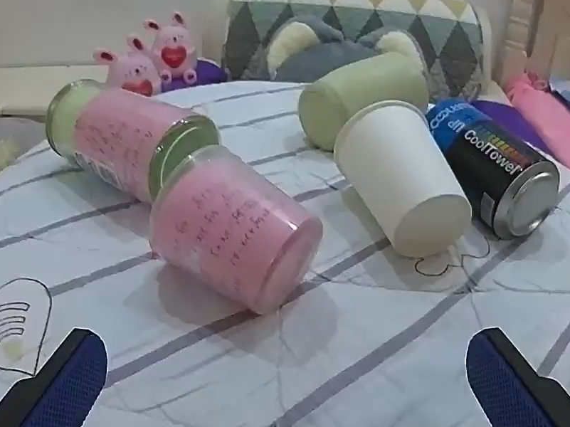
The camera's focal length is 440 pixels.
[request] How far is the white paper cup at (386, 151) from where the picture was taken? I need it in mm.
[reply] About 261 mm from the camera.
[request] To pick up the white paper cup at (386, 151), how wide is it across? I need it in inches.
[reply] 2.2 in or so.
